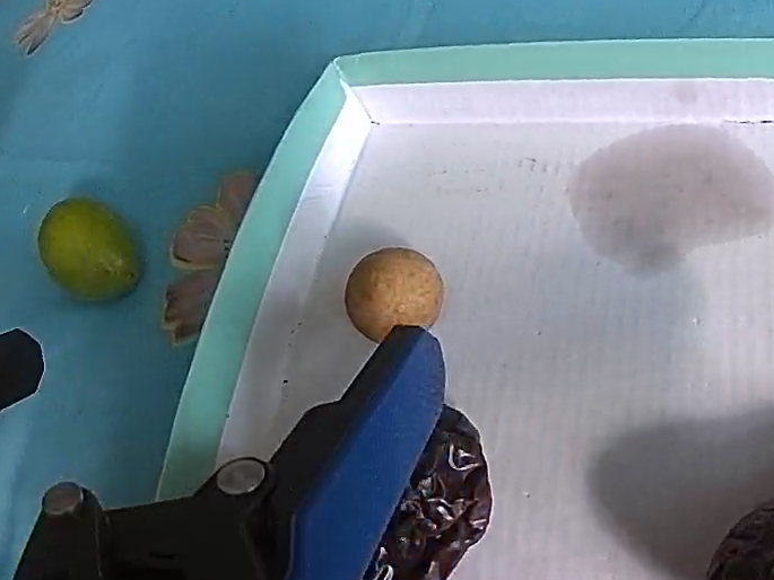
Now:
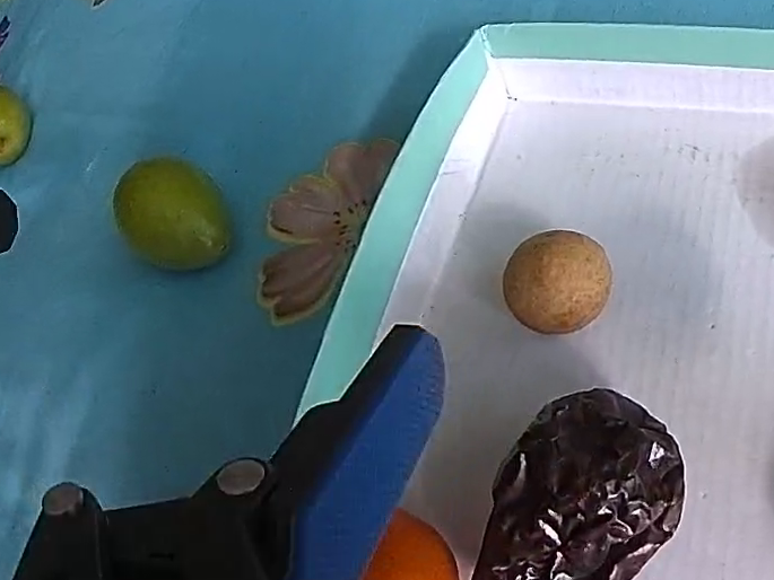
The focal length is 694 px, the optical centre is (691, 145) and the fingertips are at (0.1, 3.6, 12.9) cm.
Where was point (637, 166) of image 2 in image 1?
[480, 181]
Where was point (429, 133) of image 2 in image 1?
[288, 162]
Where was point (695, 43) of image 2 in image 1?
[532, 58]
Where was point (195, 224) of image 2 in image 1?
[104, 257]
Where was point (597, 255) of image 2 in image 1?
[423, 269]
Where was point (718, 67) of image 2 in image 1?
[554, 80]
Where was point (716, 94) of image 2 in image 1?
[554, 106]
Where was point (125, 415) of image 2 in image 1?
[58, 436]
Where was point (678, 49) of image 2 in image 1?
[516, 65]
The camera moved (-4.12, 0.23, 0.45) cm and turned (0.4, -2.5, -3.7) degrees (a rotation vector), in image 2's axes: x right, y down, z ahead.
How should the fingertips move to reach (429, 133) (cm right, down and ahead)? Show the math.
Match in image 1: (288, 162)
Lens distortion: too large to triangulate
Depth by eye ≈ 18.6 cm
Right of the camera ≈ -7.4 cm
Down from the camera ≈ -0.3 cm
From the fingertips = (right, down, depth) − fingertips = (-7.4, -0.3, 18.6) − (0.1, 3.6, 12.9) = (-7.5, -3.9, 5.7) cm
Between the fingers? no
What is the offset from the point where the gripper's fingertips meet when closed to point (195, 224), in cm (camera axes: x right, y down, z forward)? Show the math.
Match in image 1: (104, 257)
Lens distortion: too large to triangulate
Depth by eye ≈ 18.0 cm
Right of the camera ≈ -15.9 cm
Down from the camera ≈ 2.5 cm
From the fingertips = (right, down, depth) − fingertips = (-15.9, 2.5, 18.0) − (0.1, 3.6, 12.9) = (-16.0, -1.1, 5.1) cm
Between the fingers? no
